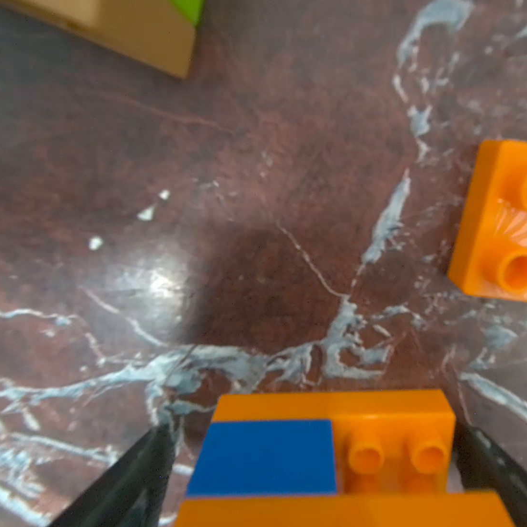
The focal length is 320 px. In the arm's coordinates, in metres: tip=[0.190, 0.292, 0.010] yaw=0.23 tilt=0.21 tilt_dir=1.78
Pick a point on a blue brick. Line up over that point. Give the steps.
Blue brick: at (258, 457)
Going straight down, the gripper lands at: (314, 436)
Gap right in the image ≈ -0.013 m
Gap up in the image ≈ 0.014 m (measured parallel to the ground, though from here the point appears below the landing spot)
Image right, in the arm's axes = (cos(yaw), sin(yaw)) = (cos(0.23), sin(0.23)) = (0.974, 0.228)
Image up, in the arm's axes = (-sin(yaw), cos(yaw)) = (-0.228, 0.974)
Move = gap right × image right + gap up × image up = -0.013 × (0.974, 0.228) + 0.014 × (-0.228, 0.974) = (-0.016, 0.011) m
Target = tip + move = (0.190, 0.292) + (-0.016, 0.011) = (0.174, 0.303) m
Distance to move = √((-0.016)² + 0.011²) = 0.019 m
Lined up before the move (within 0.02 m)? 0.019 < 0.02, so yes
